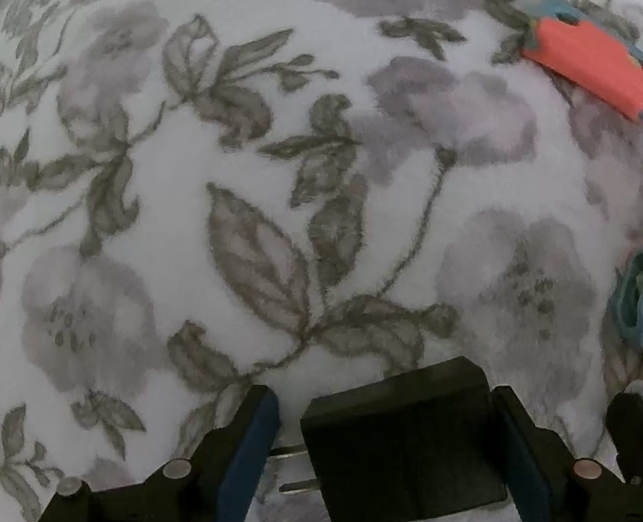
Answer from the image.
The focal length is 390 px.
The depth at the point at x=295, y=207 is 128 millimeters.
Measured from the camera, the point at x=361, y=315 is 121 millimeters away.
Relative to the camera, the point at x=543, y=172 sits at a depth of 125 millimeters.
The depth of the point at x=224, y=39 is 141 millimeters.
The 3D distance between the point at x=530, y=174 and the point at x=224, y=39 comes to 133 millimeters.
The estimated depth of the point at x=530, y=174 from the camera is 125 millimeters.
Measured from the camera, the point at x=413, y=366 is 118 millimeters away.
